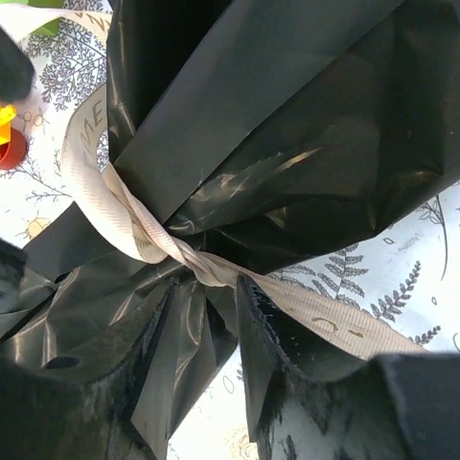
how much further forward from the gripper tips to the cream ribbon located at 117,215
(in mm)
9 millimeters
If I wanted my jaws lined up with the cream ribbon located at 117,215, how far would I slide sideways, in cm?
left by 2.9 centimeters
